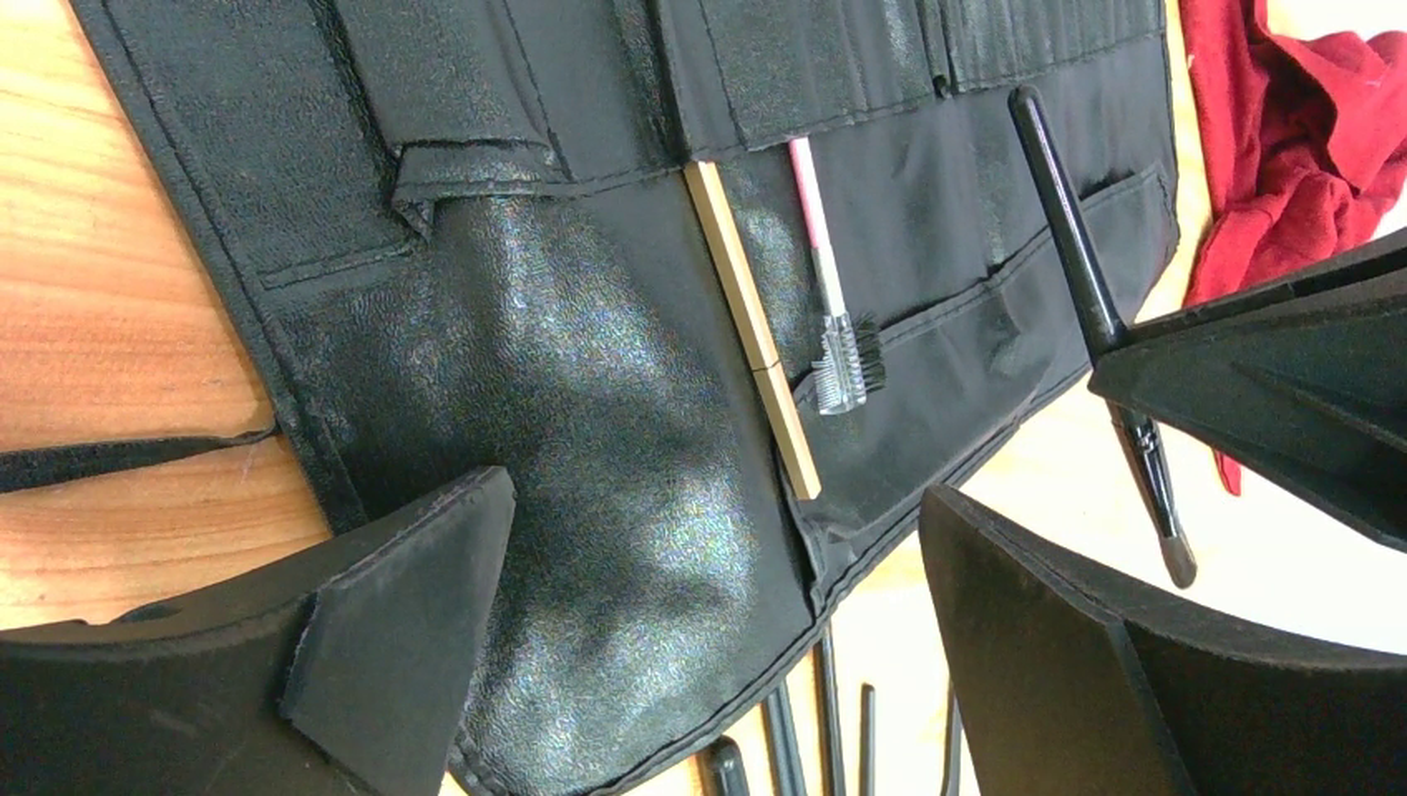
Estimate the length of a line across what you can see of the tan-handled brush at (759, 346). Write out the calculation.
Actual span ~ 9.4 cm
Endpoints: (697, 162), (811, 498)
Span in pixels = sqrt((811 - 697)**2 + (498 - 162)**2) = 355 px
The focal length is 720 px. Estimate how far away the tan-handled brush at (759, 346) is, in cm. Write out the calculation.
Distance from the camera = focal length * actual span / span in pixels = 720 * 9.4 / 355 = 19.1 cm
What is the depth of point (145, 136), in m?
0.111
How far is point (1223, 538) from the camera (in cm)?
52.7
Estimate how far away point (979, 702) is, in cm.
11.3
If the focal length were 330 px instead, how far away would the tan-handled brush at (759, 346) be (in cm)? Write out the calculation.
Distance from the camera = focal length * actual span / span in pixels = 330 * 9.4 / 355 = 8.7 cm
